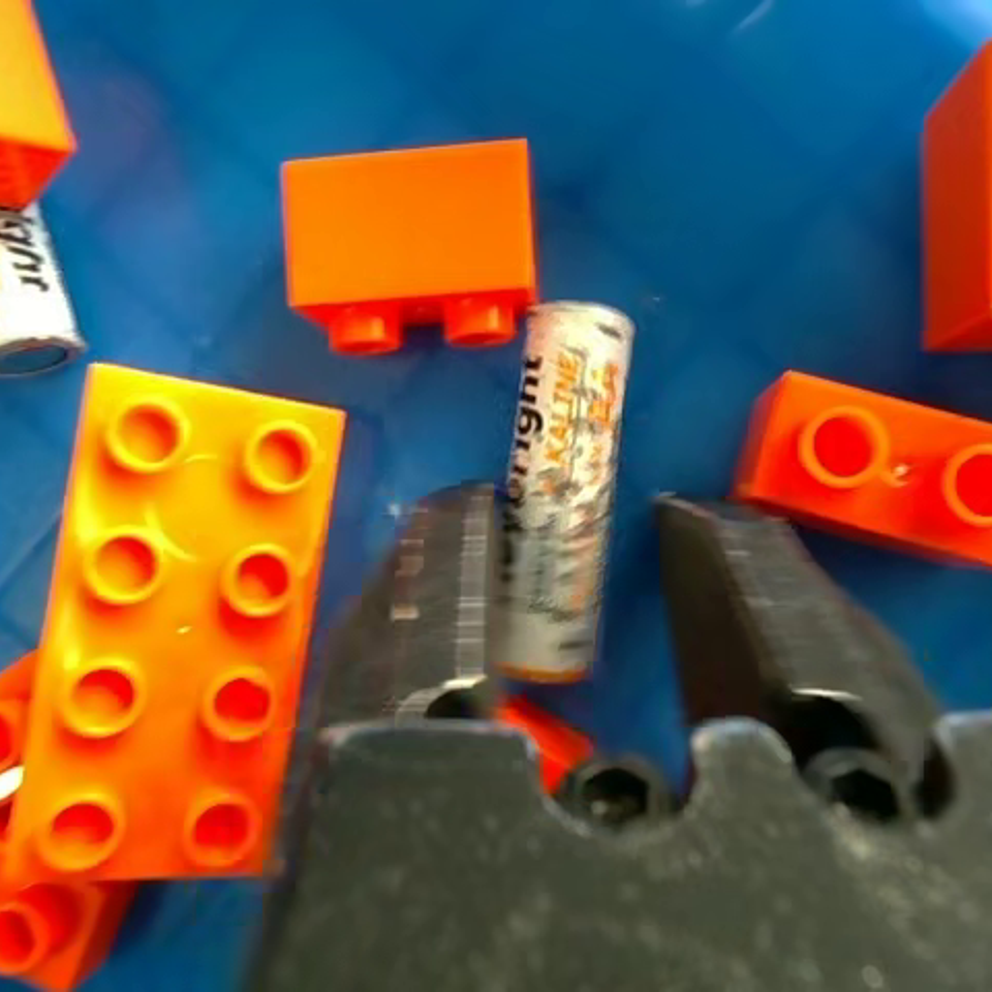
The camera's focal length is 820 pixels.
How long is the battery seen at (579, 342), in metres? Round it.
0.05 metres

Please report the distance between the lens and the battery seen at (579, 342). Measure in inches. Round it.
4 inches

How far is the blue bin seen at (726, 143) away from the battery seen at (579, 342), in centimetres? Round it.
4 centimetres

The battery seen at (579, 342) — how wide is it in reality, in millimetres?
14 millimetres

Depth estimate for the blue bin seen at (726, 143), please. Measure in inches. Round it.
5 inches

